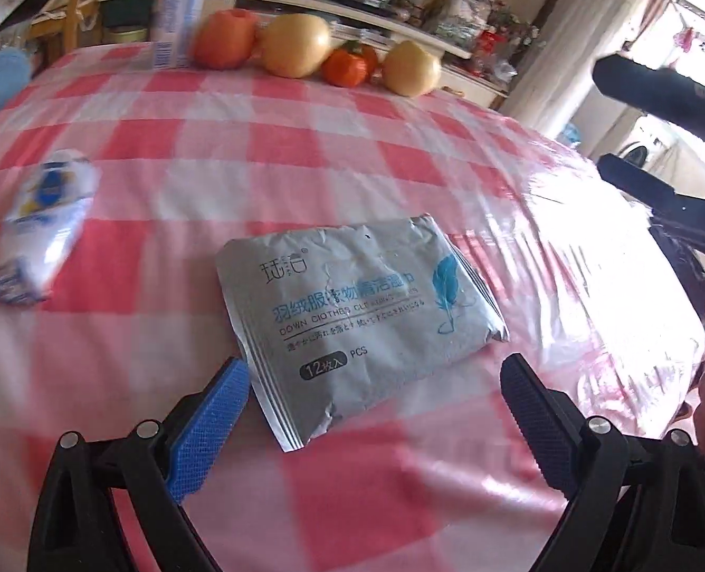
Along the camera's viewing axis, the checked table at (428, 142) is 31 centimetres out.
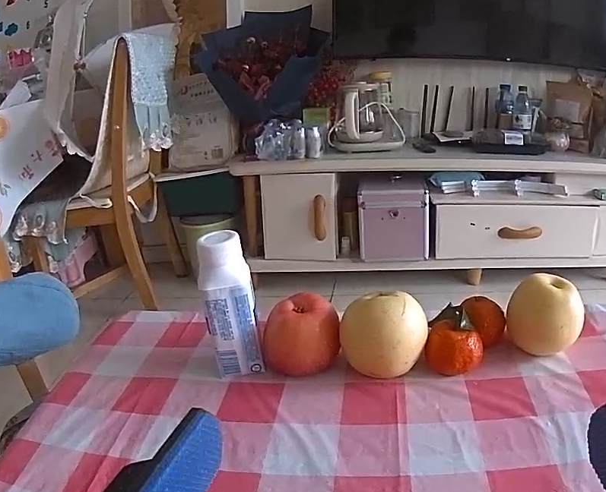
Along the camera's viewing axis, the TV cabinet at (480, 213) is 138 centimetres out.
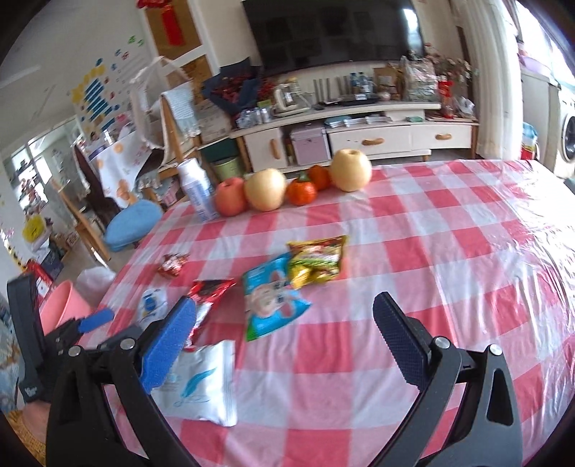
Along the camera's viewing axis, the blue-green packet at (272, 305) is 21 centimetres out.
